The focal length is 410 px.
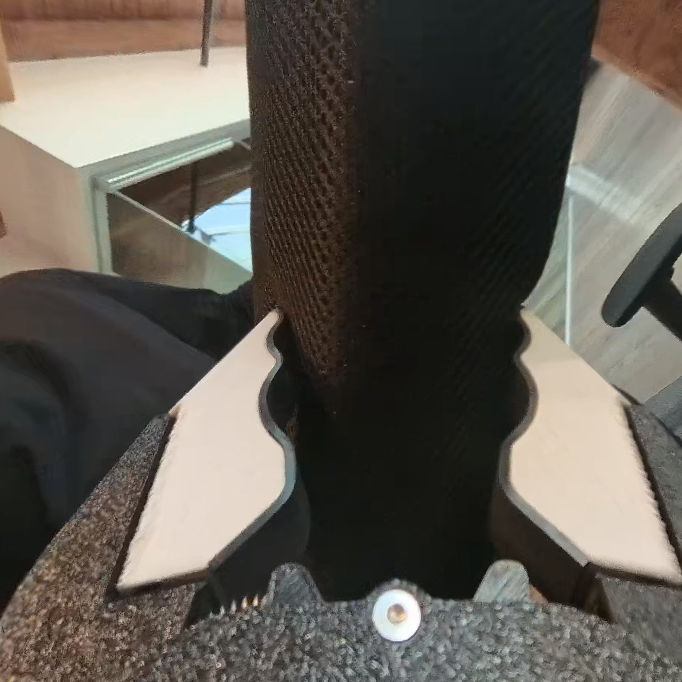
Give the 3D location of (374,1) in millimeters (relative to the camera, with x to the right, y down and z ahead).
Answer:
(7, -63, 79)

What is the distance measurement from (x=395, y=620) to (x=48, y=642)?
0.143 feet

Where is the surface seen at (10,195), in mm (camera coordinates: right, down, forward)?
(-1521, -683, 2238)

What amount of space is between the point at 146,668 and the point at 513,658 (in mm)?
42

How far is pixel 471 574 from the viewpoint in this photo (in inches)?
5.30

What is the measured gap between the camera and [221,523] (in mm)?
69

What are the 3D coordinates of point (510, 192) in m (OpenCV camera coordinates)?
(0.039, -0.034, 0.090)

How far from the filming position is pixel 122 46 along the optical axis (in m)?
2.892

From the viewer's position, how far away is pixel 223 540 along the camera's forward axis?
67mm

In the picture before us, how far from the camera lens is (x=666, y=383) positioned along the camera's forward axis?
1.348 meters

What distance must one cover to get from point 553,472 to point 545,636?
30mm

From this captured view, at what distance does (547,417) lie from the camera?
0.082m

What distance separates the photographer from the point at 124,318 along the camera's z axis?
431 millimetres

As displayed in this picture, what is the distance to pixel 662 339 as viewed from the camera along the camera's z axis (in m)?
1.487

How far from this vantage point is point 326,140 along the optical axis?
9.4 cm
